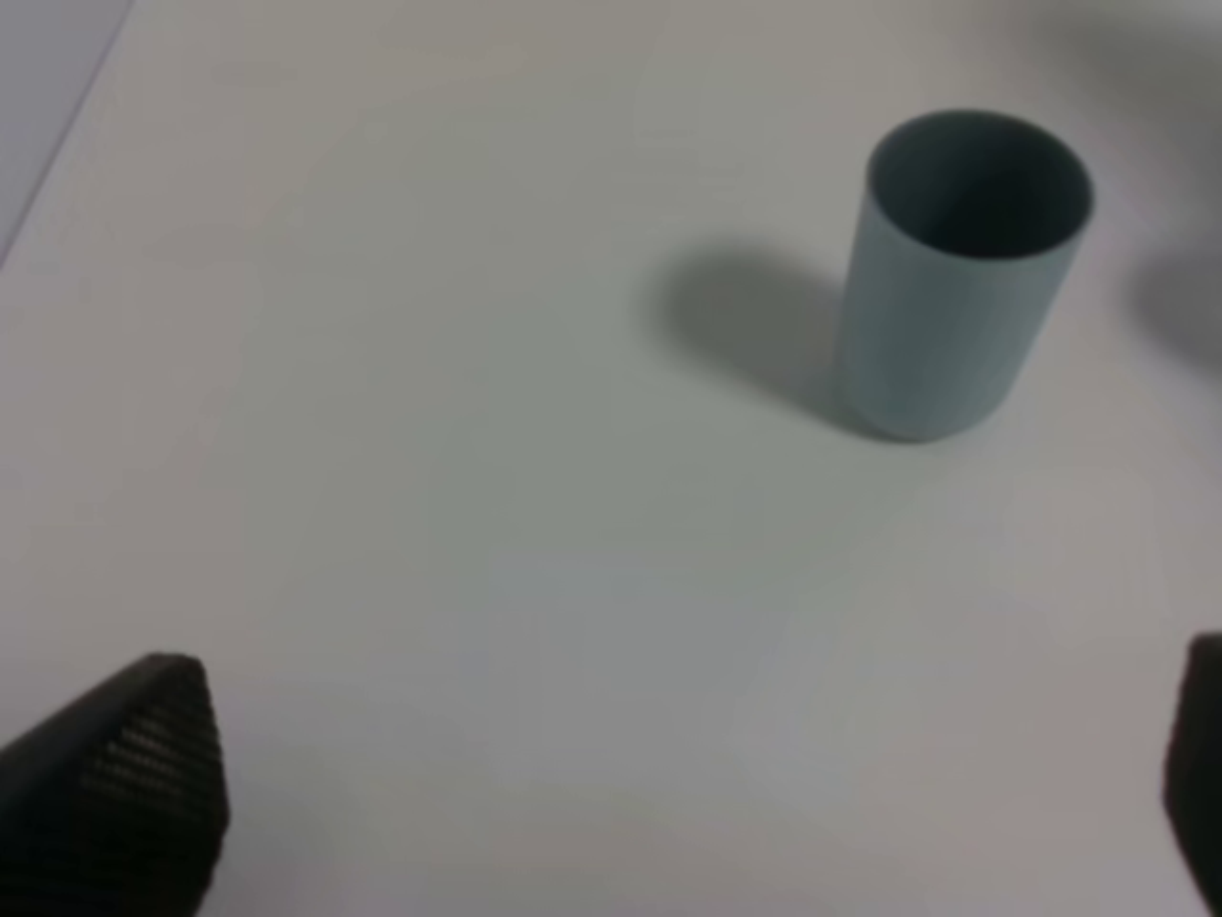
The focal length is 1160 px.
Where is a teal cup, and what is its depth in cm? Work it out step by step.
Pixel: (978, 205)
Endpoints: (933, 437), (994, 112)
Size in pixels = √((994 − 933)² + (437 − 112)²) = 331 px
True size ≈ 11.2 cm
Depth = focal length × true size / size in pixels = 1160 × 11.2 / 331 = 39.3 cm
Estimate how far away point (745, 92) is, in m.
0.54
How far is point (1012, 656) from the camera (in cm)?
36.6
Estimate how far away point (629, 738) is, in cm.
35.2
